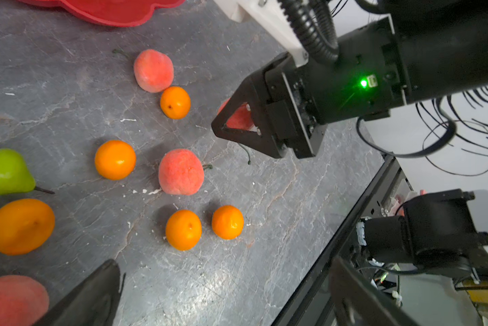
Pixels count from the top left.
[request] Using a depth slice that isolates whichever of the pear at <0, 175> and the peach at <152, 64> is nearer, would the slice exclude the peach at <152, 64>?
[reply] yes
[request] Which object has less sideways clearance from the picture's left border, the pear at <0, 175> or the peach at <152, 64>?
[reply] the pear
[request] Sliding the peach at <152, 64> toward the pear at <0, 175>? Push it left or right, as the camera sees it?
[reply] left
[request] Sweeping a ruler's edge top-to-bottom across the picture, which object does it meet first, the peach at <152, 64> or the pear at <0, 175>?
[reply] the peach
